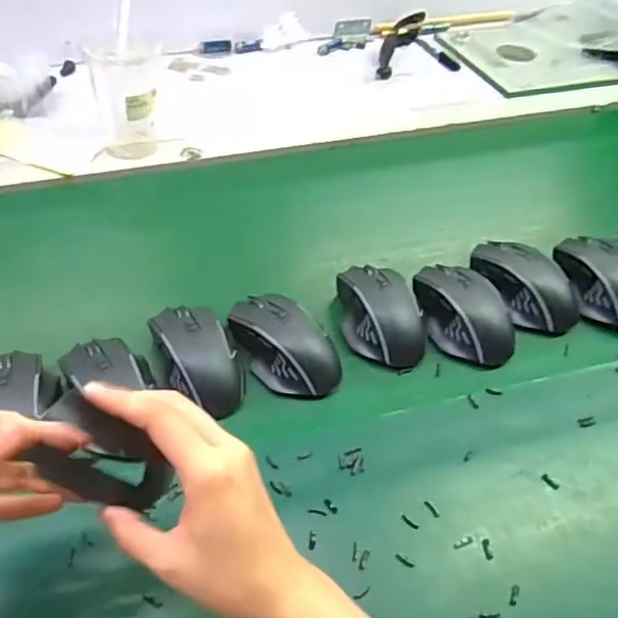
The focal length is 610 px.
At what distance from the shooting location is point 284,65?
95.1 centimetres

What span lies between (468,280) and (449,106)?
0.357 metres

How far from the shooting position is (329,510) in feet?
1.447

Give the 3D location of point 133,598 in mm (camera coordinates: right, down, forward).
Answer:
(-118, 192, 368)

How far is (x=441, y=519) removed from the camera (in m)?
0.451

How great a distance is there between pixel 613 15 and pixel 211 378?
897 mm

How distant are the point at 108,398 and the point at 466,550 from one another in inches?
11.21

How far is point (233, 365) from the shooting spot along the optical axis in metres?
0.502

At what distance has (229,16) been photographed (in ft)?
3.061

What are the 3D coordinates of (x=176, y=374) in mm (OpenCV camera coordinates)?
(-115, 57, 490)

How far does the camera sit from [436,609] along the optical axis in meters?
0.407

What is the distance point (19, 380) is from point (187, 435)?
0.730 ft

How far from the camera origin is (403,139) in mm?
856

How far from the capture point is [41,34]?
0.827 metres

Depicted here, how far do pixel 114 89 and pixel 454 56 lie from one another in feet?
1.764

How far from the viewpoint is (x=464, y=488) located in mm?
473

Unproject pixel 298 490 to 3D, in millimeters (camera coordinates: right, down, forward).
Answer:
(-12, 139, 448)
